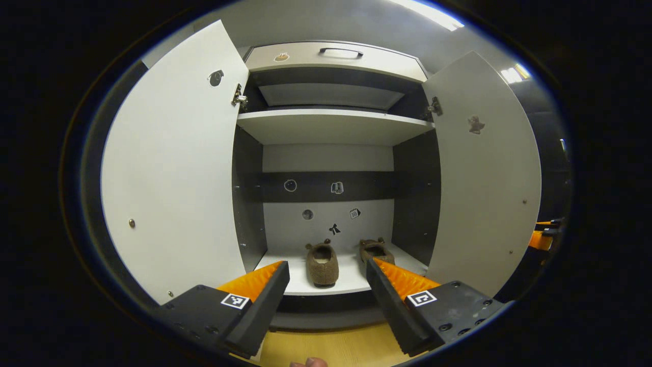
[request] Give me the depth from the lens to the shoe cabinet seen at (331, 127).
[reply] ~15.7 inches.
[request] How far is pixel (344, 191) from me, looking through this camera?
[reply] ~23.0 inches.
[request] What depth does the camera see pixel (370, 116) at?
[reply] ~12.8 inches.
